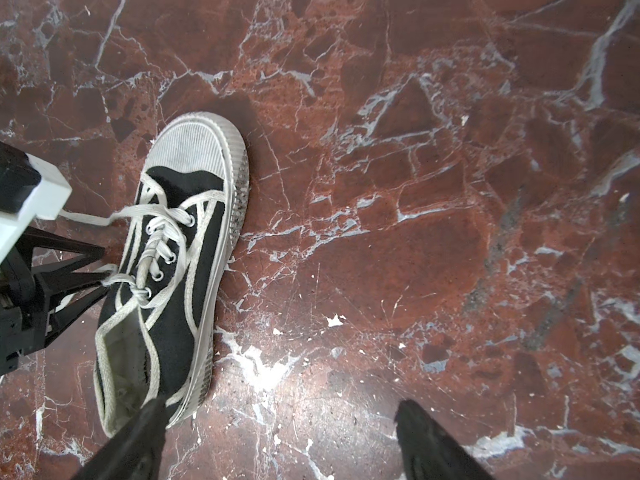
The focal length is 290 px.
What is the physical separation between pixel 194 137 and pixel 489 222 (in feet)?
0.728

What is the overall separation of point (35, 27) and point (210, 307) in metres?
0.366

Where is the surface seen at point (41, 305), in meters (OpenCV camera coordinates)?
(-0.205, 0.045, 0.182)

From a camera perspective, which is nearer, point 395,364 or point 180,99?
point 395,364

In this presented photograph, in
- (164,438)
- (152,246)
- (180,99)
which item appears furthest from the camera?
(180,99)

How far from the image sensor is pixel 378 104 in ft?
0.759

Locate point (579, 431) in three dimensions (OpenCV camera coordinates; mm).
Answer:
(165, 116, 212)

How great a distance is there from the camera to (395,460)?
228 millimetres

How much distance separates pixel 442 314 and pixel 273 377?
0.142m

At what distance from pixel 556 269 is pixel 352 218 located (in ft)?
0.441

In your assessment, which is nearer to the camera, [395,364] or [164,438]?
[164,438]

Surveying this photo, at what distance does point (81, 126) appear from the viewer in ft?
0.905

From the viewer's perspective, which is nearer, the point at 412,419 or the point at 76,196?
the point at 412,419

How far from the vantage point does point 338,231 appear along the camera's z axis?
0.235m

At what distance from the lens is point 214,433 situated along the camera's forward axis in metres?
0.250

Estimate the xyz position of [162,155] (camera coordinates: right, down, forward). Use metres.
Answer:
(-0.128, -0.064, 0.218)

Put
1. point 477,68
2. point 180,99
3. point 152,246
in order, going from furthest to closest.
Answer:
point 180,99, point 477,68, point 152,246

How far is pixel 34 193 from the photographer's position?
0.505 feet

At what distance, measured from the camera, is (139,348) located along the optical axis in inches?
8.01

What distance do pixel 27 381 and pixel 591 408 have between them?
0.525 m

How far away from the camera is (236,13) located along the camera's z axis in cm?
24.9

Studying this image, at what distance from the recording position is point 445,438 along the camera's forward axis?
7.7 centimetres
